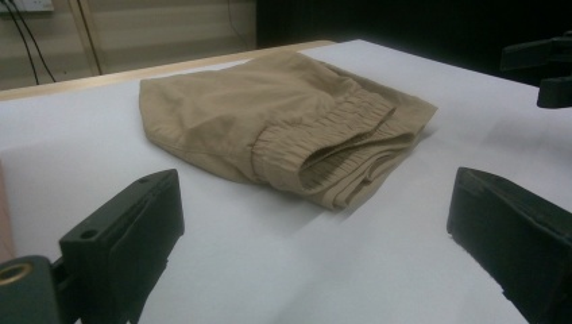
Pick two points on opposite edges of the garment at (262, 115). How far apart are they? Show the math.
True size ≈ 27.3 cm
Edge pixels: (154, 79), (399, 161)
Size in the image = √((399 - 154)² + (161 - 79)²) = 258 px
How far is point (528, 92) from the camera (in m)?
0.461
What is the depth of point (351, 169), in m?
0.231
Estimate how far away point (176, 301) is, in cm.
15.5
